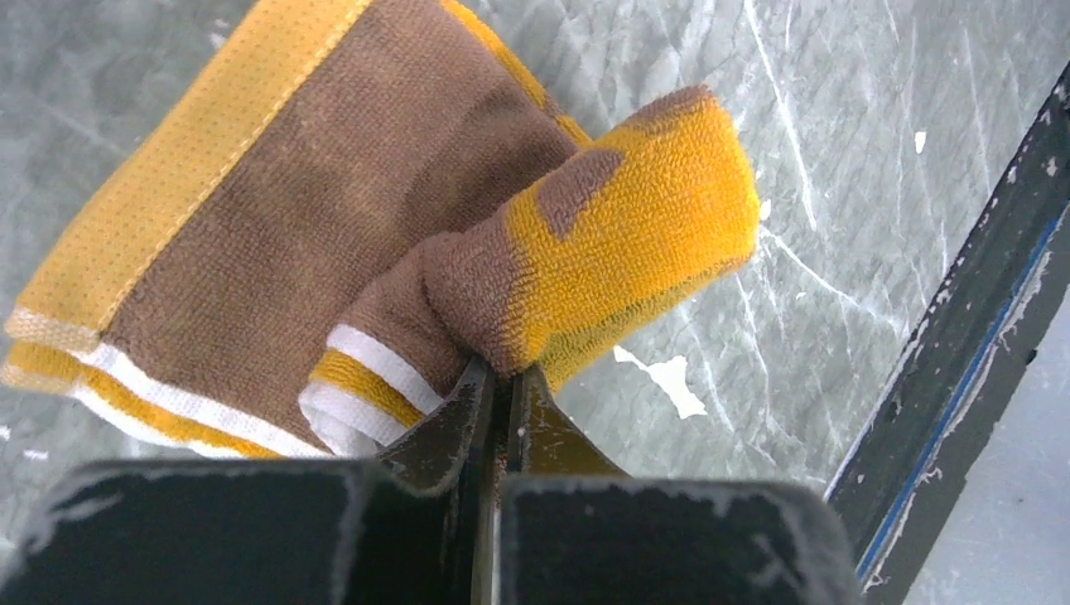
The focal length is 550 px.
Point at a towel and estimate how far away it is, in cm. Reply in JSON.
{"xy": [366, 223], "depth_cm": 13.6}
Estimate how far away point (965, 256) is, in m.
0.296
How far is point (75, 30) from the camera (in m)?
0.124
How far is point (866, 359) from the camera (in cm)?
27.6
